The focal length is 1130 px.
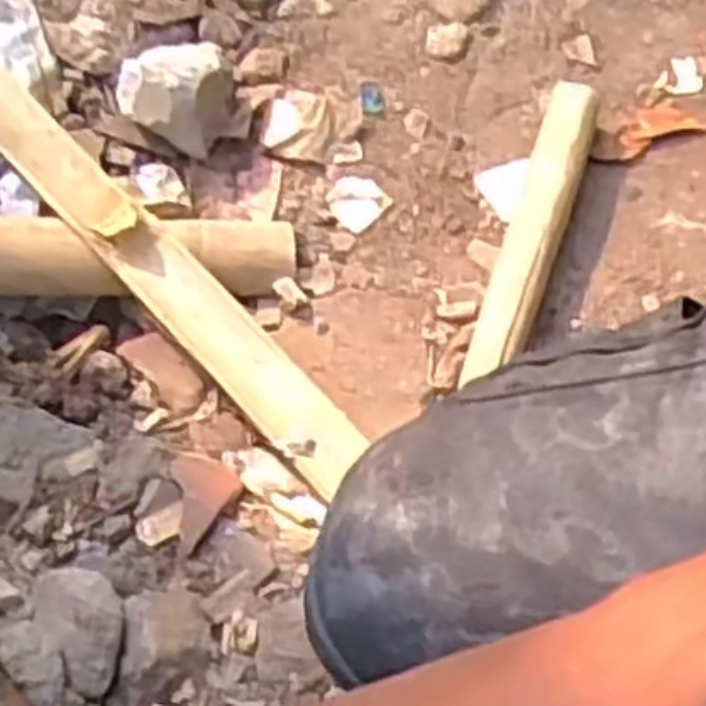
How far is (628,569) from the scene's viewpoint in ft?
1.168

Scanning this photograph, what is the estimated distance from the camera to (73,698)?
0.573 meters

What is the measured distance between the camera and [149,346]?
722 mm

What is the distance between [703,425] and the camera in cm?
36.5

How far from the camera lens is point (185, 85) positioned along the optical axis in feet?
2.494

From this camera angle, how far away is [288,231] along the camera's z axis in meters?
0.758

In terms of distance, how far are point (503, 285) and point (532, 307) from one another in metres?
0.023

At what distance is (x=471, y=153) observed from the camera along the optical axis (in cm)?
79.3

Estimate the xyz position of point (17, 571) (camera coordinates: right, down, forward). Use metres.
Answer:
(-0.187, 0.122, 0.633)

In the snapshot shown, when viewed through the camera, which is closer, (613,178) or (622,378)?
(622,378)

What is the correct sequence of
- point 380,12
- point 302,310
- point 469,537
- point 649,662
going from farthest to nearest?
point 380,12
point 302,310
point 469,537
point 649,662

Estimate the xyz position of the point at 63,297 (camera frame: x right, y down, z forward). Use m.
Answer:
(-0.184, -0.035, 0.728)

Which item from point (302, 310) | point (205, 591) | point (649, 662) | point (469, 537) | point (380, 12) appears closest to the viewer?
point (649, 662)

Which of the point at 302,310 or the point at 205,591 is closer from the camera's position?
the point at 205,591

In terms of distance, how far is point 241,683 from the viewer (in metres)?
0.615

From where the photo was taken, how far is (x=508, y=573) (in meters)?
0.365

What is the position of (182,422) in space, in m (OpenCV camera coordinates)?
(-0.106, 0.043, 0.703)

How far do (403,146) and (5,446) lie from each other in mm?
340

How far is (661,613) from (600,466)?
4.91 inches

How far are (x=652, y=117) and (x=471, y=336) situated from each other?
21.8 cm

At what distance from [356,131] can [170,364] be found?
8.58 inches

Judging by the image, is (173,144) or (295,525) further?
(173,144)

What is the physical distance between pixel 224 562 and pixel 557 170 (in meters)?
0.323
